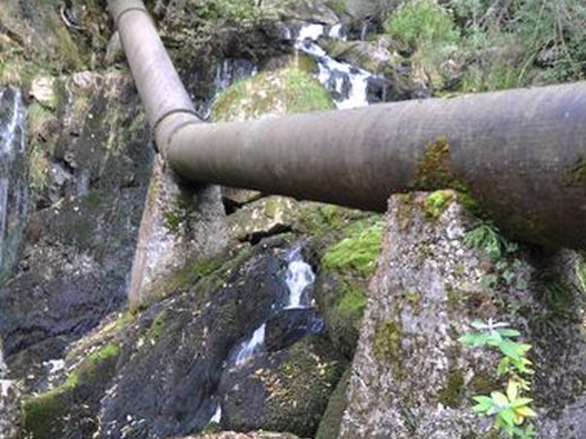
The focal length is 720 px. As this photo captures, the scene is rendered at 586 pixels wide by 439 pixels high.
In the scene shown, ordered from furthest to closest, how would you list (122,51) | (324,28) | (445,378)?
(324,28), (122,51), (445,378)

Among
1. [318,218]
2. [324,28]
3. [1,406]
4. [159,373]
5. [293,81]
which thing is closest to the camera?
[1,406]

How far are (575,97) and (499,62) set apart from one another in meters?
9.78

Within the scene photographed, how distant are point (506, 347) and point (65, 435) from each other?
182 inches

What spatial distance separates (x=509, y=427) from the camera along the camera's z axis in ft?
7.52

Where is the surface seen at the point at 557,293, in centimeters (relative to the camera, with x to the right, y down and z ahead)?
(112, 32, 301)

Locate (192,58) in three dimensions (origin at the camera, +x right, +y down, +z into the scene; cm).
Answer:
(-179, -288, 1281)

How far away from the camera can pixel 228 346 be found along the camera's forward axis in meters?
6.03

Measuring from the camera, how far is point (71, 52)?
12.4m

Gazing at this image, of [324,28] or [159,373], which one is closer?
[159,373]

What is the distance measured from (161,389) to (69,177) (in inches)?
220

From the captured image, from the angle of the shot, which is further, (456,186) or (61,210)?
(61,210)

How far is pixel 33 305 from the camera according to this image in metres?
9.13

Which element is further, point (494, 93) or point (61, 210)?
point (61, 210)

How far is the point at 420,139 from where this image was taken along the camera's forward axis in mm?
3192

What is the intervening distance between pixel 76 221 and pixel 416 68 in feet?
22.8

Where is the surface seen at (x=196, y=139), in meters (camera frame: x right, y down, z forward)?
(-0.93, -0.77, 6.90)

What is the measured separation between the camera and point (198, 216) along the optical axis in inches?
315

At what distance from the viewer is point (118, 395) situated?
609 cm

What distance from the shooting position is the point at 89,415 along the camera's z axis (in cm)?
606

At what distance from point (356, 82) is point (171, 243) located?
6.07 metres

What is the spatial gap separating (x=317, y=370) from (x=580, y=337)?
2.10m

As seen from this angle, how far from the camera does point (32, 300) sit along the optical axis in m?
9.19
